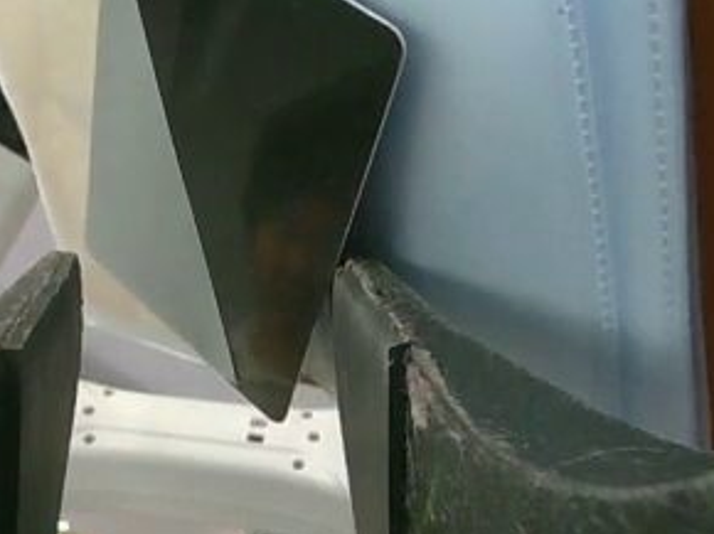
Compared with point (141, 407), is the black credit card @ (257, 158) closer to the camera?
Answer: yes
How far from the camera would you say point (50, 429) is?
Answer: 11.3 cm
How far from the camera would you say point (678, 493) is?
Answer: 4.7 cm
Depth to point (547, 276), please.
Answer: 13.2 cm
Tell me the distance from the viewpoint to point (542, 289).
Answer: 13.3 cm
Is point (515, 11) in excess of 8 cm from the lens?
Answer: yes
